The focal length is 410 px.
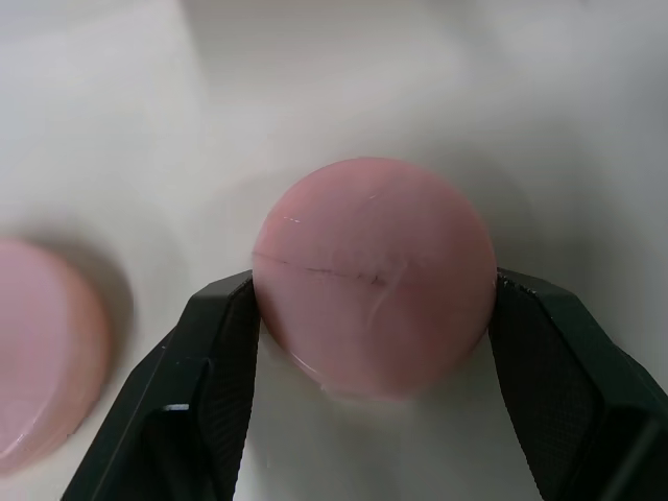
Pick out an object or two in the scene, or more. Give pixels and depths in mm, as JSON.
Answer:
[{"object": "pink makeup sponge", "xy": [370, 286], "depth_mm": 80}]

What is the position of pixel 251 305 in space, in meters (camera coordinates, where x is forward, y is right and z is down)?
(0.083, -0.017, 0.012)

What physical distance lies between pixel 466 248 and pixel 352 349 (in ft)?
0.099

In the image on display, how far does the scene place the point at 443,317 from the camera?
79 mm

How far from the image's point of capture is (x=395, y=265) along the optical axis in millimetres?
81

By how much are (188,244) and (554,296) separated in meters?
0.088

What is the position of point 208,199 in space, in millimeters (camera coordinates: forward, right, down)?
(116, -36, -13)

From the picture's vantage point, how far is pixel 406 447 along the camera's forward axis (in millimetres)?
93

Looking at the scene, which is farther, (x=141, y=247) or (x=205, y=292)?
(x=141, y=247)

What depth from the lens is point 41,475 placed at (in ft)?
0.299

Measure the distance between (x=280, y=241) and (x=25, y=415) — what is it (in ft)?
0.219

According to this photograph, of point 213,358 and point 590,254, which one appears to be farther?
point 590,254

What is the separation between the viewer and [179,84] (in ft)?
0.431

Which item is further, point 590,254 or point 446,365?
point 590,254

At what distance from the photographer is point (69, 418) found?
0.089 meters

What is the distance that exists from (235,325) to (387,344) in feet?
0.094

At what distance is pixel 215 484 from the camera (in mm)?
62

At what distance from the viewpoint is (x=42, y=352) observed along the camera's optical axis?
91 millimetres
